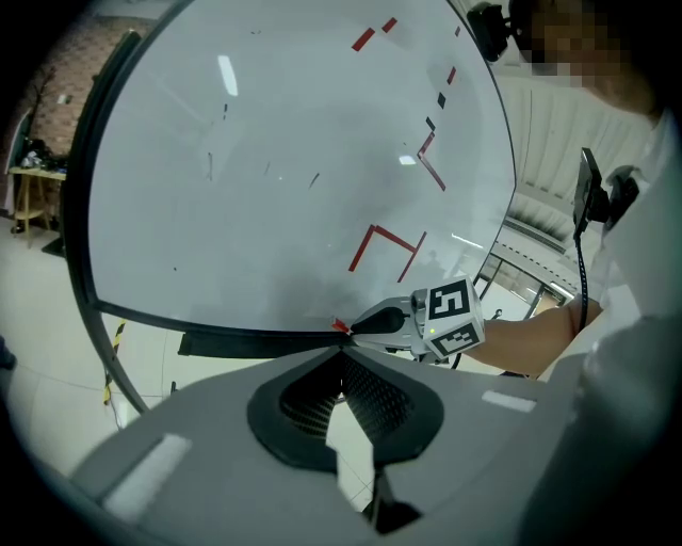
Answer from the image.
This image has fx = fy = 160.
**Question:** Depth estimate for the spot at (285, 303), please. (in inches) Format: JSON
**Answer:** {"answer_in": 9.1}

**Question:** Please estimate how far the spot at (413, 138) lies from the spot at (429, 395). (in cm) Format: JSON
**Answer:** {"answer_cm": 31.0}

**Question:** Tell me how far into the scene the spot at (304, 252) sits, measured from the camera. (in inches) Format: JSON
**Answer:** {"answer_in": 8.2}

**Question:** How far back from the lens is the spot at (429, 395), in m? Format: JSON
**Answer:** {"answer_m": 0.046}

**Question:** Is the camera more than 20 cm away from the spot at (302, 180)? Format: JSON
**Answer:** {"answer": false}

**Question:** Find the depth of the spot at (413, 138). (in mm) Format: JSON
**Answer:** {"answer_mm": 199}

